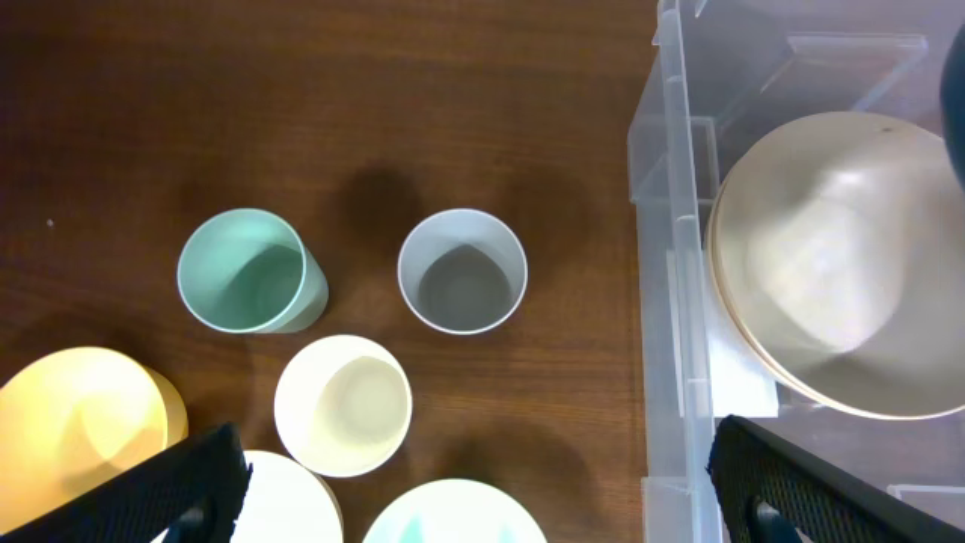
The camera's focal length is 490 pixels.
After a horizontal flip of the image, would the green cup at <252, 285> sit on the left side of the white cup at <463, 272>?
No.
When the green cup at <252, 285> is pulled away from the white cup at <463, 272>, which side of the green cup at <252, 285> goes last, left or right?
Right.
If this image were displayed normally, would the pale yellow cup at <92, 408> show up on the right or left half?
Left.
